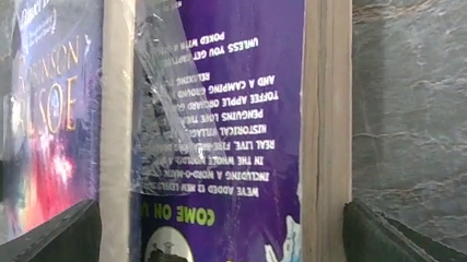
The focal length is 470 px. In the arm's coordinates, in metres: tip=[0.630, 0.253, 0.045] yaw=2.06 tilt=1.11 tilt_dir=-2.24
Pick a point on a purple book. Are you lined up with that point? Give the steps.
Purple book: at (237, 108)
Going straight down, the gripper lands at: (225, 207)
Gap right in the image ≈ 0.004 m
Gap up in the image ≈ 0.032 m
Image right, in the arm's axes = (cos(yaw), sin(yaw)) = (cos(2.06), sin(2.06)) = (-0.470, 0.883)
Image up, in the arm's axes = (-sin(yaw), cos(yaw)) = (-0.883, -0.470)
Move = gap right × image right + gap up × image up = 0.004 × (-0.470, 0.883) + 0.032 × (-0.883, -0.470) = (-0.030, -0.012) m
Target = tip + move = (0.630, 0.253) + (-0.030, -0.012) = (0.600, 0.241) m
Distance to move = √((-0.030)² + (-0.012)²) = 0.032 m
Lined up (within 0.02 m)? 0.032 ≥ 0.02, so no
